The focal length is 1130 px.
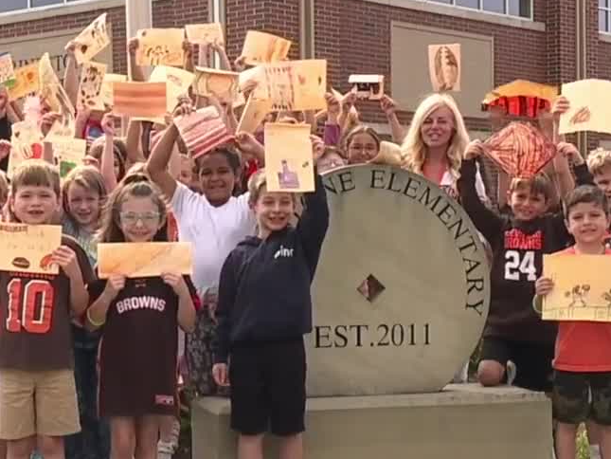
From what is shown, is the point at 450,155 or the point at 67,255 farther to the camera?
the point at 450,155

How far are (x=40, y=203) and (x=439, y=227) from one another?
1.97m

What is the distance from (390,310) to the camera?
5417 mm

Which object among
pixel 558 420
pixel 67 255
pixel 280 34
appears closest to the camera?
pixel 67 255

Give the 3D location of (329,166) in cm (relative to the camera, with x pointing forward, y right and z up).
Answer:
(608, 12, 34)

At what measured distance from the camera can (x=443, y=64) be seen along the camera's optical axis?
21.9 feet

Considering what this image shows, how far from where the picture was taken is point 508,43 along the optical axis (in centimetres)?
2267

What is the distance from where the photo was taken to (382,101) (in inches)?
263

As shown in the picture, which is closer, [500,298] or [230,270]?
[230,270]

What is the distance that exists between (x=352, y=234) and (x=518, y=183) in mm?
912

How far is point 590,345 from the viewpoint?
17.0 ft

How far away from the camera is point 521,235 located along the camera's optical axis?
569 centimetres

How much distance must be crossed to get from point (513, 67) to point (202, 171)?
1843 cm

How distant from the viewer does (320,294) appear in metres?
5.34

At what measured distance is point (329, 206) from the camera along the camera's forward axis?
5325 mm

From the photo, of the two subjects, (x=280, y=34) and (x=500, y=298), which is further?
(x=280, y=34)

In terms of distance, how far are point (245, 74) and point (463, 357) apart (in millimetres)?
1923

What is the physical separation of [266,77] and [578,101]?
158 cm

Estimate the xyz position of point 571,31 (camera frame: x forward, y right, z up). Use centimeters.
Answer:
(2348, 531, 396)

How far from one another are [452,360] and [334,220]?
885 mm

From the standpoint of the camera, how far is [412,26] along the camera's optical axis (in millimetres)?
20555

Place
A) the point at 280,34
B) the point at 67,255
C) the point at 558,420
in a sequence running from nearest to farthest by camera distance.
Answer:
the point at 67,255
the point at 558,420
the point at 280,34

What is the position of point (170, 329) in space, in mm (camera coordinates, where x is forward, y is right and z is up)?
(4627, -559, -413)
